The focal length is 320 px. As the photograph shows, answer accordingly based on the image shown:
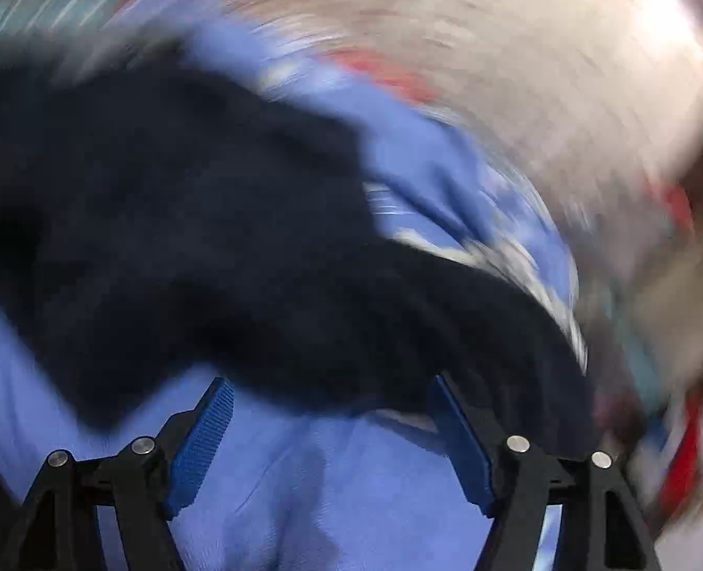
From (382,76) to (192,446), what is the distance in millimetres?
823

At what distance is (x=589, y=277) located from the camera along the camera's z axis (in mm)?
894

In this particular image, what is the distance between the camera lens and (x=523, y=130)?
3.736ft

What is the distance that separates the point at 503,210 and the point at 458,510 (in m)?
0.59

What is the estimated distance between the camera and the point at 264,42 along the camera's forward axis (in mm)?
544

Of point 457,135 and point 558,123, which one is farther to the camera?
point 558,123

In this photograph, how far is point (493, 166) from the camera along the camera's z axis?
0.62 meters

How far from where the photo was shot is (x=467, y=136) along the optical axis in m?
0.61

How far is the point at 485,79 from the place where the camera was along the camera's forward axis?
3.493ft

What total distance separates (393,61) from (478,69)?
59.7cm

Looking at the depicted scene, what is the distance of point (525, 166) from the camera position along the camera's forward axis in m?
1.23

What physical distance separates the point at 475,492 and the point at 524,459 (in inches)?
0.61

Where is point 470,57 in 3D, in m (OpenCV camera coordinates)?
(0.513, -0.951, 1.026)

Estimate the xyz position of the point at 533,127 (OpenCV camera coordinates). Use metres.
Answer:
(0.800, -0.690, 1.113)

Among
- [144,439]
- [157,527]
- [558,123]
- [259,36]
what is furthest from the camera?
[558,123]

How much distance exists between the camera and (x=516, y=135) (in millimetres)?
1163

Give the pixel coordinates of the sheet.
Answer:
(326, 527)

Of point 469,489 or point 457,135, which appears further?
point 457,135
